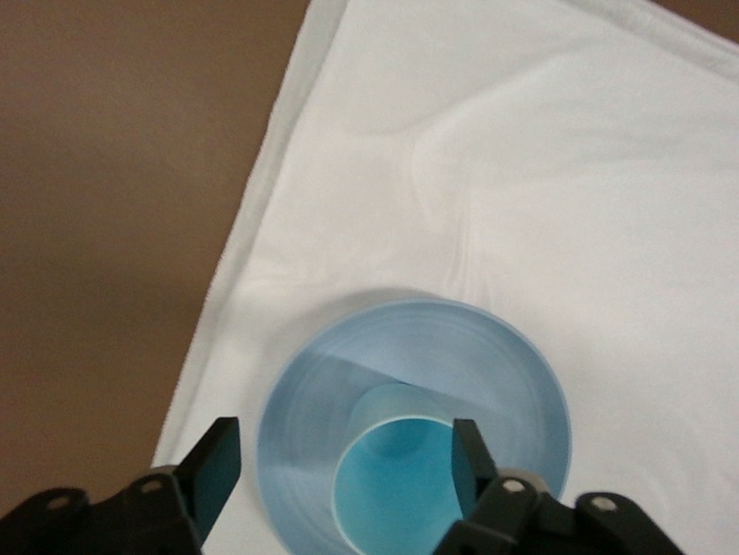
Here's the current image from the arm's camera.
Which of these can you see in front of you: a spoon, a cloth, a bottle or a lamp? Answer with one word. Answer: Cloth
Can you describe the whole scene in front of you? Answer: A white cloth is spread over a brown surface, with a round blue dish resting on it. A light blue cup is in the dish, near the bottom of the view. Two black gripper fingers reach in from the lower edge.
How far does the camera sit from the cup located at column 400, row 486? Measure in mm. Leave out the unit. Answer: 270
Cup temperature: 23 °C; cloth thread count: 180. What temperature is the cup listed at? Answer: 23 °C
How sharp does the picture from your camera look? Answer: Slightly soft and grainy
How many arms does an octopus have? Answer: Eight arms
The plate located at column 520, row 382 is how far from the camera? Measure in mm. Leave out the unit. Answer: 288
